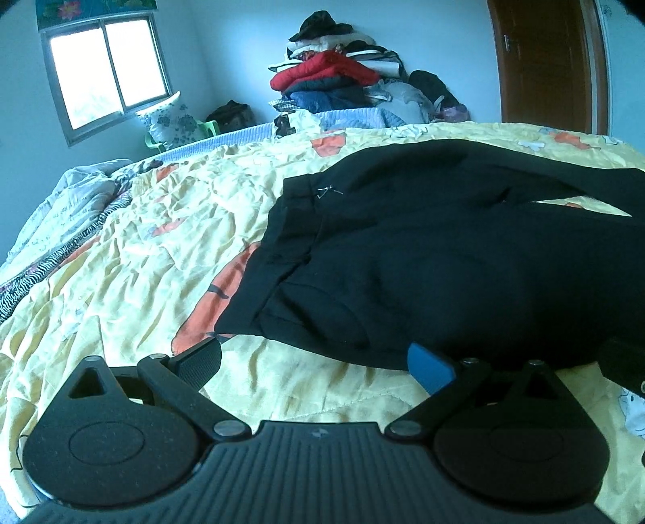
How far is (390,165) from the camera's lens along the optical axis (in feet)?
1.33

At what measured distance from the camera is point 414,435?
0.06 metres

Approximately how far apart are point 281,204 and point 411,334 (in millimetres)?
271

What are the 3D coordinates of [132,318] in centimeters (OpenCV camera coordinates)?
(-20.6, 5.2, 28.2)

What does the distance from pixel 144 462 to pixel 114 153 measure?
2.46 metres

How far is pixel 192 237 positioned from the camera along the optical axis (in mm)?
398

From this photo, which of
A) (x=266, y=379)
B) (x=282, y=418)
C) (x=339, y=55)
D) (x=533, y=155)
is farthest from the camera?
(x=339, y=55)

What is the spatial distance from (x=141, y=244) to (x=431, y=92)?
2.24 m

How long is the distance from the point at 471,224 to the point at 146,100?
271.0cm

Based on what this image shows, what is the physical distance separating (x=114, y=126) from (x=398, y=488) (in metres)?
2.57

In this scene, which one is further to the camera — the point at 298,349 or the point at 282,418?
the point at 298,349

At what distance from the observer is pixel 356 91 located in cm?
167.4

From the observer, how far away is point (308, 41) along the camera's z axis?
1.69 metres

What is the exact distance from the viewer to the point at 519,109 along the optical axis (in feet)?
5.77

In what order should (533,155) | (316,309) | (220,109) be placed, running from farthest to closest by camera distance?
(220,109) → (533,155) → (316,309)

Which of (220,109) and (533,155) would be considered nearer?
(533,155)

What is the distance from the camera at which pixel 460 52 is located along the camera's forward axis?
171.7cm

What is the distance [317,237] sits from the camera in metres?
0.32

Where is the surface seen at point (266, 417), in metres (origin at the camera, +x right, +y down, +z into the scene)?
(-0.033, 0.092, 0.171)

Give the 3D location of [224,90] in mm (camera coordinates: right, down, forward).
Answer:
(-967, -1836, 2544)

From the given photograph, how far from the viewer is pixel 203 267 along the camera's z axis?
33.1 cm

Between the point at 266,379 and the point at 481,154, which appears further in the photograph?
the point at 481,154

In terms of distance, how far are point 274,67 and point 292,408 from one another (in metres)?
2.46
